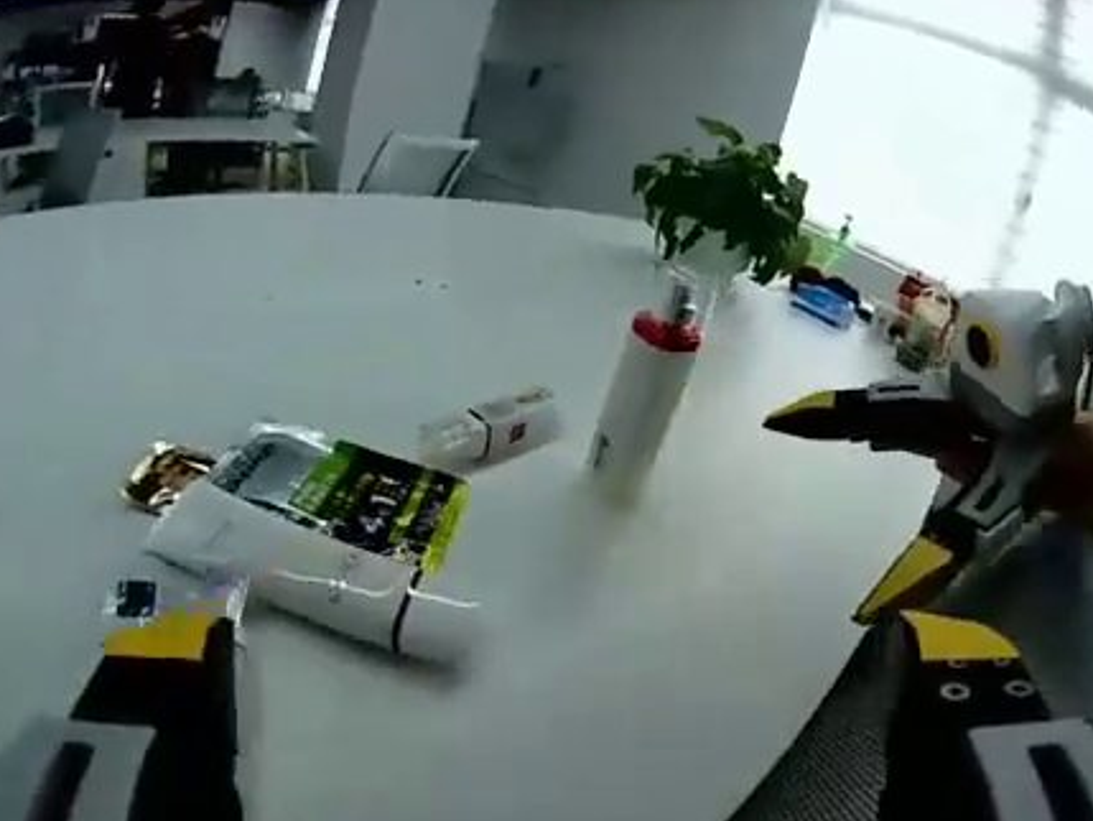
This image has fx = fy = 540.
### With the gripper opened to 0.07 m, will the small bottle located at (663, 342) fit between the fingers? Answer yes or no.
Yes

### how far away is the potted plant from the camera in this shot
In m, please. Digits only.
0.948

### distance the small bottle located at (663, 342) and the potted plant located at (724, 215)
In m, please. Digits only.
0.726

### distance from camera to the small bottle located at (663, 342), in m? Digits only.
0.328

